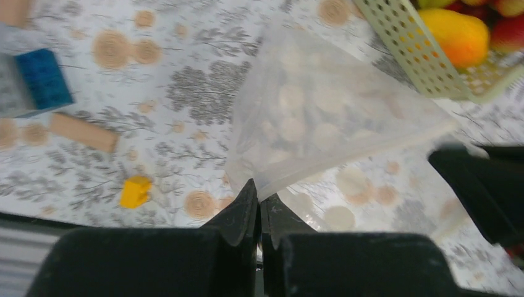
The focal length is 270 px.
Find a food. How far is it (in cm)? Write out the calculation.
Location: (508, 30)
Endpoints: (507, 18), (507, 52)
Span in pixels = 52 - 18 = 34 px
Actual span ≈ 3.5 cm
Depth = focal length * actual span / span in pixels = 270 * 3.5 / 34 = 27.8 cm
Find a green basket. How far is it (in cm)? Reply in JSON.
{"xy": [475, 83], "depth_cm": 29.9}
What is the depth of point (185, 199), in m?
0.349
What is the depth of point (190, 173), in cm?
34.5
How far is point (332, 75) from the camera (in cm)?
34.2
